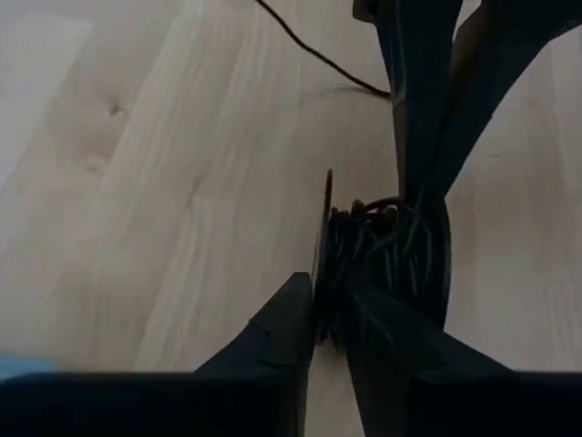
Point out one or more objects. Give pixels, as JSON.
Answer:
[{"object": "wound cords", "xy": [340, 285]}]

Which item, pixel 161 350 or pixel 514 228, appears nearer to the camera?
pixel 161 350

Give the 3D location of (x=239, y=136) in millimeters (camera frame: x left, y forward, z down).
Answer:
(26, 196, -41)

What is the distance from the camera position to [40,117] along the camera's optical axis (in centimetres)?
19.9

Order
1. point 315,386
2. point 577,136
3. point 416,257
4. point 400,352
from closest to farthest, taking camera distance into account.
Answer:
point 400,352 < point 416,257 < point 315,386 < point 577,136

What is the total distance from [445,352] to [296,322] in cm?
2.7

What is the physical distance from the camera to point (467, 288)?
166 mm

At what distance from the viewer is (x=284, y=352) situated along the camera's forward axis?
63mm

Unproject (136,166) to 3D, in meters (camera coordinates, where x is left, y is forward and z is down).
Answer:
(0.074, 0.188, -0.025)

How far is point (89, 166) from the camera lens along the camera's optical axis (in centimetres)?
18.8

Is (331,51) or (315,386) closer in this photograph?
(315,386)

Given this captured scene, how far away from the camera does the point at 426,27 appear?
111mm

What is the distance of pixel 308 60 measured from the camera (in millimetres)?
218

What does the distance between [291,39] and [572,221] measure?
0.566 ft

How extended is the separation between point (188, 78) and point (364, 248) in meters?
0.146

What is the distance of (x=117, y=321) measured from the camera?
0.519ft

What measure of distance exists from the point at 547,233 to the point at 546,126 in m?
0.062

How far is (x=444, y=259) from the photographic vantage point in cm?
12.4
